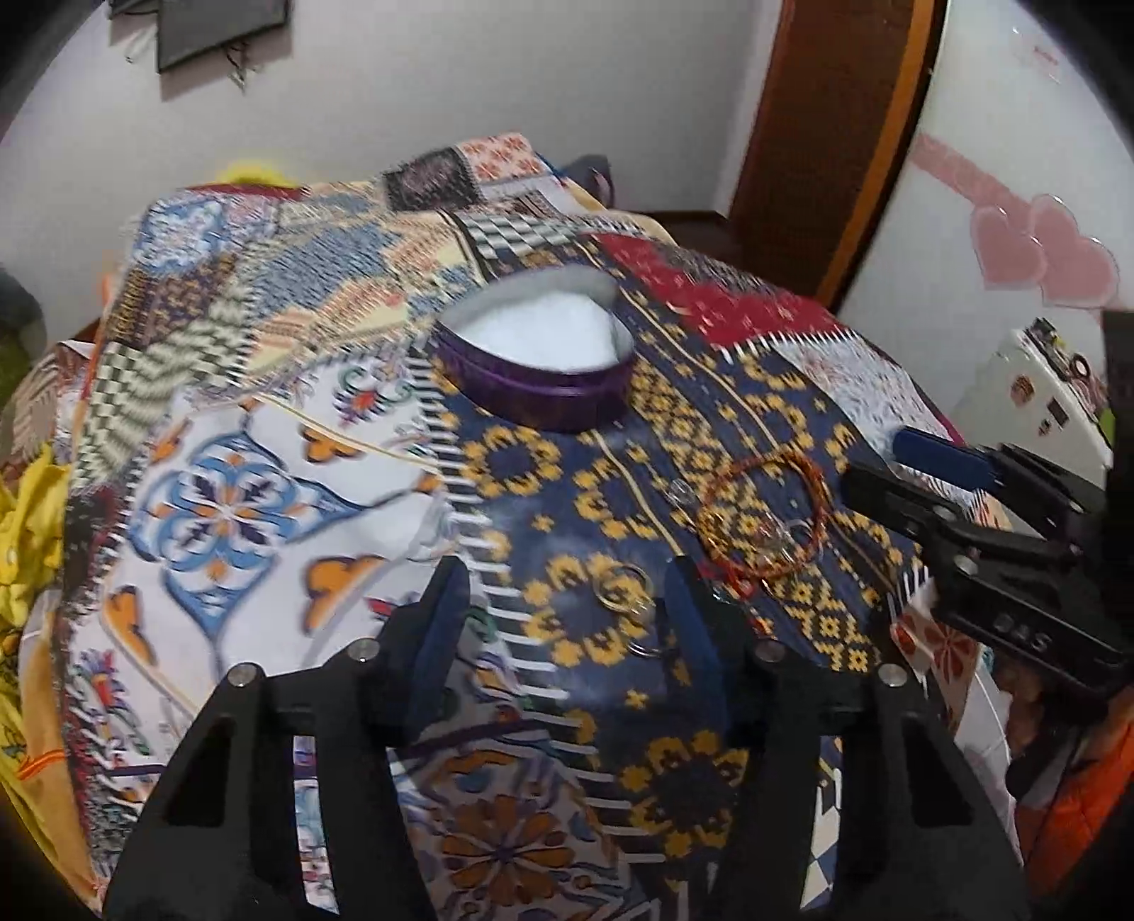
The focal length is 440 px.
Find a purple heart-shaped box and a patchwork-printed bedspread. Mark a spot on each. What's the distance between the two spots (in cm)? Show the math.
Purple heart-shaped box: pixel (537, 397), depth ≈ 18.3 cm
Patchwork-printed bedspread: pixel (281, 465), depth ≈ 16.7 cm
Offset across the image ≈ 12.0 cm
Depth offset = 18.3 − 16.7 = 1.6 cm
Straight-line distance = √(offset across the image² + depth offset²) = √(12.0² + 1.6²) = 12.1 cm
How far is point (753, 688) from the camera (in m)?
0.067
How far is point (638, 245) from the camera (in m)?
0.318
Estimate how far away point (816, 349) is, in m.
0.248
